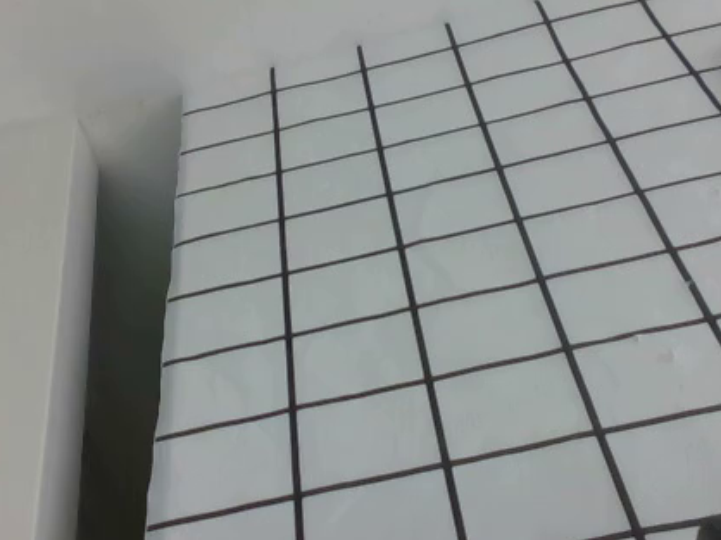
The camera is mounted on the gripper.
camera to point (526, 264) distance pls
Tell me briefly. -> It's roughly 15.8 in from the lens.
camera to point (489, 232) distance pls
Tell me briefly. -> It's roughly 16.6 in from the lens.
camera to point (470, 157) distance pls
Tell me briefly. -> It's roughly 18.4 in from the lens.
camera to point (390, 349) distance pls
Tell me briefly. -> It's roughly 15.0 in from the lens.
